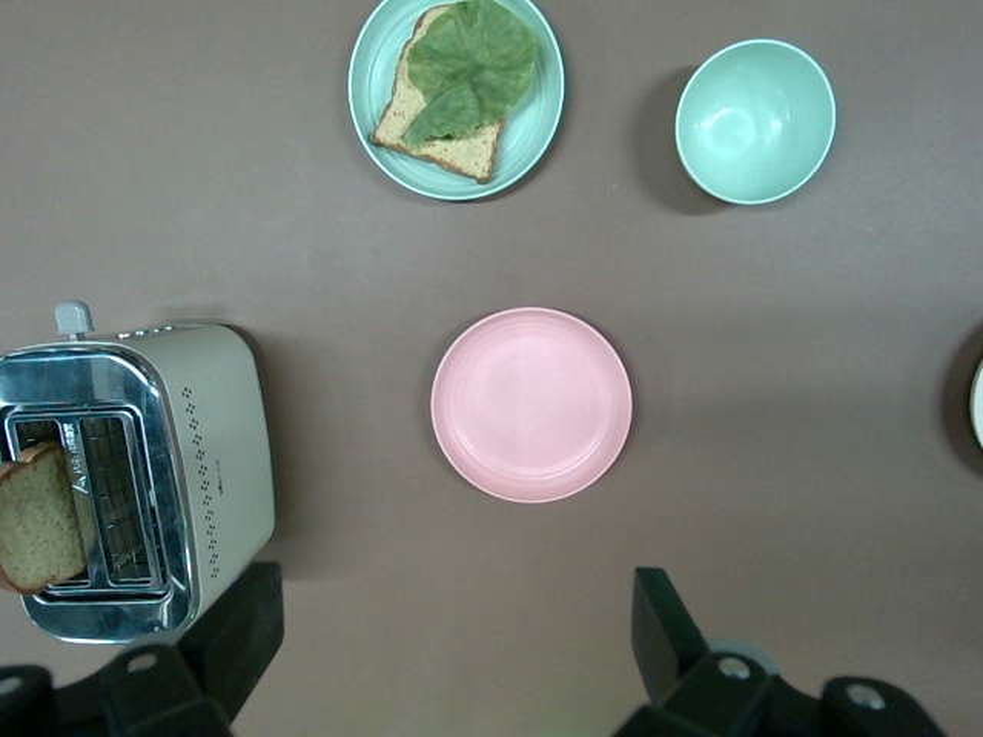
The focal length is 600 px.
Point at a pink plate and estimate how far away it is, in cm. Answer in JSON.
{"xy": [530, 403], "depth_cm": 61.1}
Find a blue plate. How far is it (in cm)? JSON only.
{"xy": [533, 118], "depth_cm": 55.6}
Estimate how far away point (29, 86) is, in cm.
58.0
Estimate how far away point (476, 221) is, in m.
0.584
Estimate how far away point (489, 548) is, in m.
0.643
